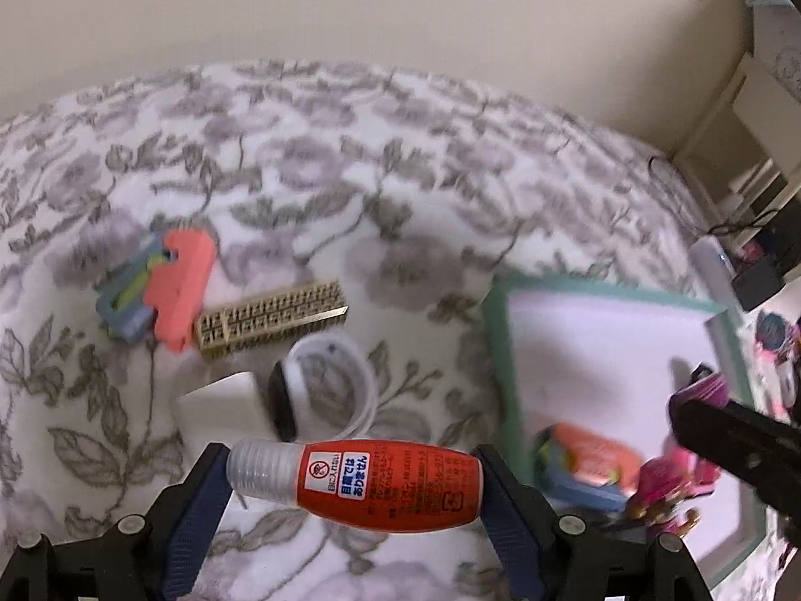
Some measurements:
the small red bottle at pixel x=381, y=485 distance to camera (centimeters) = 9.8
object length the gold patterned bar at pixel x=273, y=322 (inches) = 3.2
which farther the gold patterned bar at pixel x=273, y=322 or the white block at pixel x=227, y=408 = gold patterned bar
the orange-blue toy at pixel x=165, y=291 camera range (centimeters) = 18.5
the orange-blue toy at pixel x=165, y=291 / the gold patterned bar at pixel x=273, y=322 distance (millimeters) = 63
